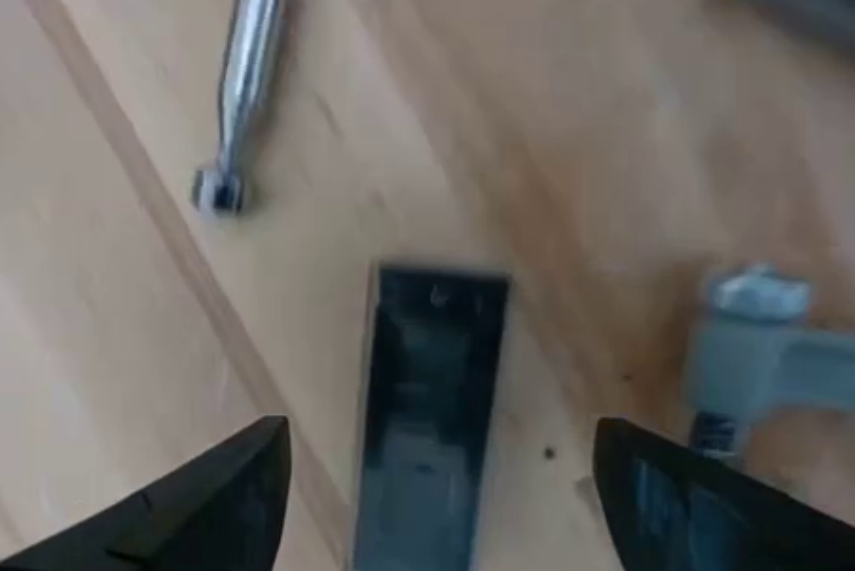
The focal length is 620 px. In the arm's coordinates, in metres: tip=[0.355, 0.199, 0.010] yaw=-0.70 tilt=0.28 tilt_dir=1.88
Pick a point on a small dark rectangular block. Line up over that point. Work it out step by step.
Small dark rectangular block: pixel (425, 439)
Spot straight below the gripper: (448, 435)
Offset right in the picture ~ -0.004 m
Offset up in the picture ~ -0.001 m
Picture right, in the arm's axes = (cos(yaw), sin(yaw)) = (cos(-0.70), sin(-0.70)) = (0.765, -0.644)
Picture up, in the arm's axes = (-sin(yaw), cos(yaw)) = (0.644, 0.765)
Move = offset right * picture right + offset up * picture up = -0.004 * (0.765, -0.644) + (-0.001) * (0.644, 0.765) = (-0.004, 0.002) m
Target = tip + move = (0.355, 0.199) + (-0.004, 0.002) = (0.351, 0.201) m
Length of the move = sqrt((-0.004)**2 + 0.002**2) = 0.004 m
Lined up to begin with (within 0.02 m)? 0.004 < 0.02, so yes
